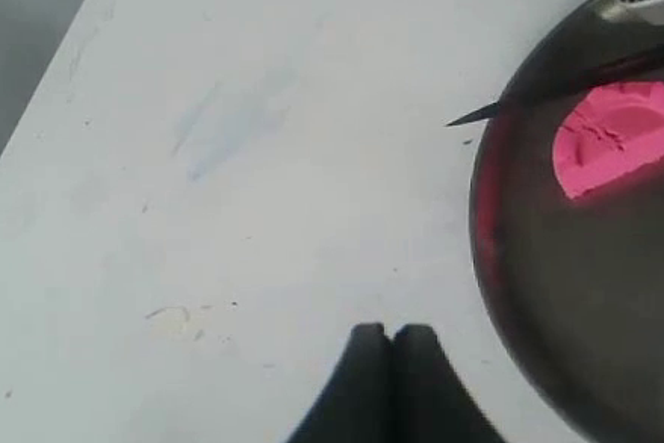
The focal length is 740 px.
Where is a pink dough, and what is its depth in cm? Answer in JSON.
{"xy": [623, 127], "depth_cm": 34.6}
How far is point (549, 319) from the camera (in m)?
0.34
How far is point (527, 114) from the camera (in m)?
0.38
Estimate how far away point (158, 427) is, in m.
0.41
